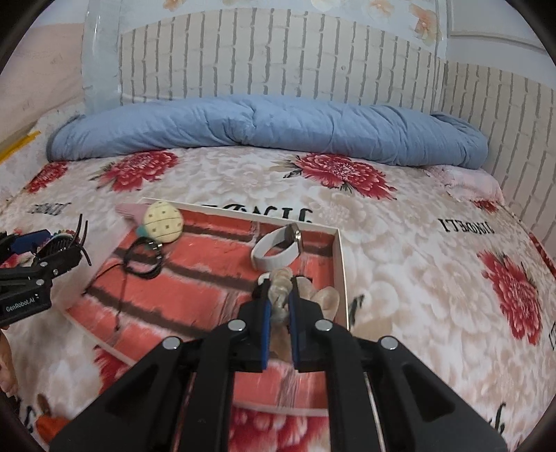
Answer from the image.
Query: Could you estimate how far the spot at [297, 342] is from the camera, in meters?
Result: 0.070
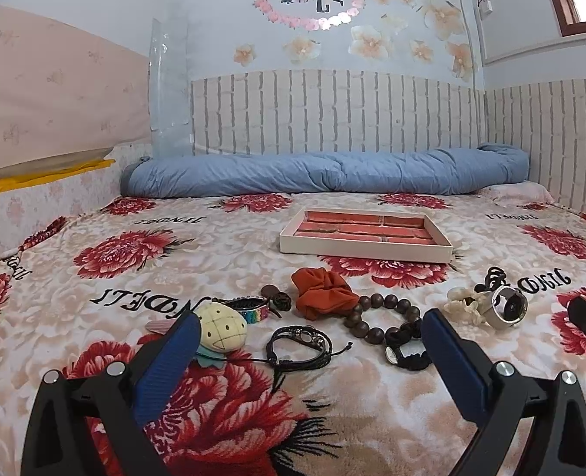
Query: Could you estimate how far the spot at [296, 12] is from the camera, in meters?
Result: 1.140
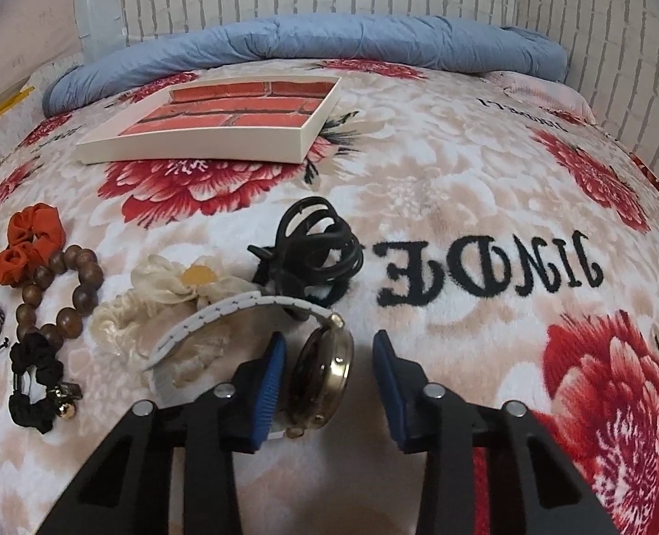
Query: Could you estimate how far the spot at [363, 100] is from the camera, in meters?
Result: 0.362
